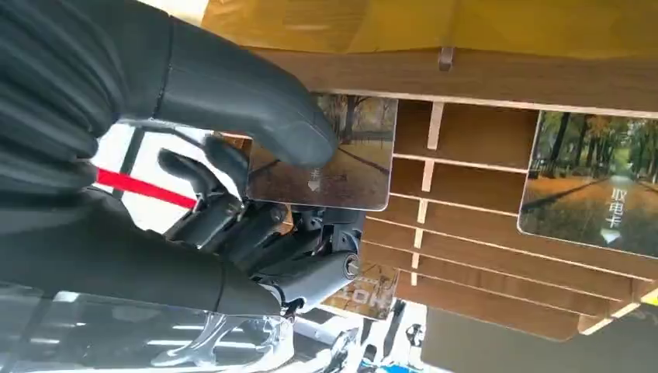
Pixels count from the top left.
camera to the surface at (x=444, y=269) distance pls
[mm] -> The camera is 245 mm from the surface at (x=444, y=269).
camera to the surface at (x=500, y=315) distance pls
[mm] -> The camera is 249 mm from the surface at (x=500, y=315).
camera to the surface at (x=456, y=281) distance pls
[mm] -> The camera is 241 mm from the surface at (x=456, y=281).
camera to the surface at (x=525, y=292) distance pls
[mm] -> The camera is 230 mm from the surface at (x=525, y=292).
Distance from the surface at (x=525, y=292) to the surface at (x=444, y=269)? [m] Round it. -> The distance is about 0.06 m.
